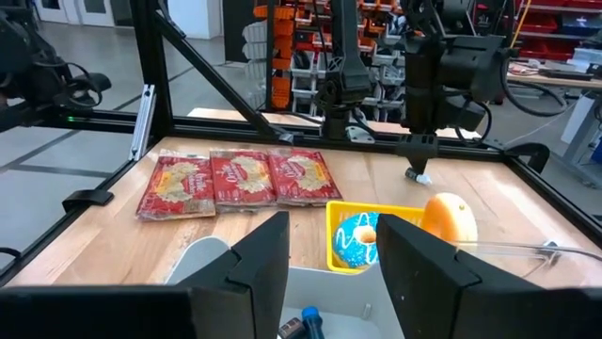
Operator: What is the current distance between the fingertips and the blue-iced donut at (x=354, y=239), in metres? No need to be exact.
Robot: approx. 0.22m
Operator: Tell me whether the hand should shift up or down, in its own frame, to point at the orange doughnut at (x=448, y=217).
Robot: down
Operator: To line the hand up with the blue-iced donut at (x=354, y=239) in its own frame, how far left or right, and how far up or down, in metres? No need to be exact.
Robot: right 0.04m, then down 0.13m
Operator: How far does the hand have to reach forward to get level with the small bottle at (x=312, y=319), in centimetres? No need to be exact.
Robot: approx. 12cm
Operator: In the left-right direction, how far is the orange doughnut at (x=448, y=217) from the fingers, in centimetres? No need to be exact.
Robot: right 13cm
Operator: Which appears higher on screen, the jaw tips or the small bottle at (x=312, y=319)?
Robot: the jaw tips
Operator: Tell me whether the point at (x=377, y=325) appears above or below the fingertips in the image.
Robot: below
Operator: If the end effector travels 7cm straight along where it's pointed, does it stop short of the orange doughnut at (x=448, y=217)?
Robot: yes
